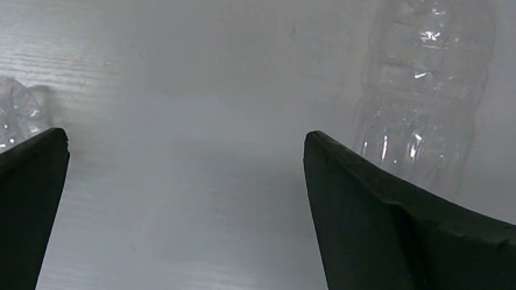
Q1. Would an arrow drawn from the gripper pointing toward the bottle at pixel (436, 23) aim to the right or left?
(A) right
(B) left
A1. A

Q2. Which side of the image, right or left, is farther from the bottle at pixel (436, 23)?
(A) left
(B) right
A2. A

